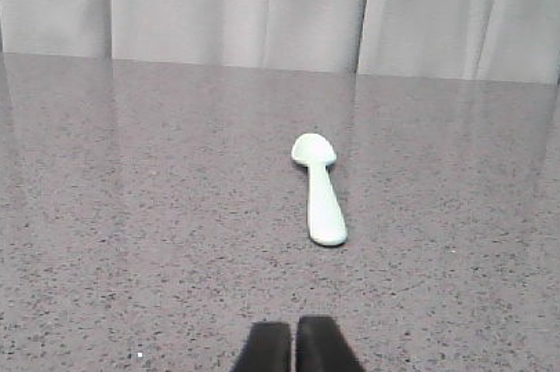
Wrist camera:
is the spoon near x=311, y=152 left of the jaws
No
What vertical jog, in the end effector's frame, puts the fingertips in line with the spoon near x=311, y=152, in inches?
Down 3.3 in
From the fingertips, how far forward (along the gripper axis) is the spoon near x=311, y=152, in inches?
14.8 in
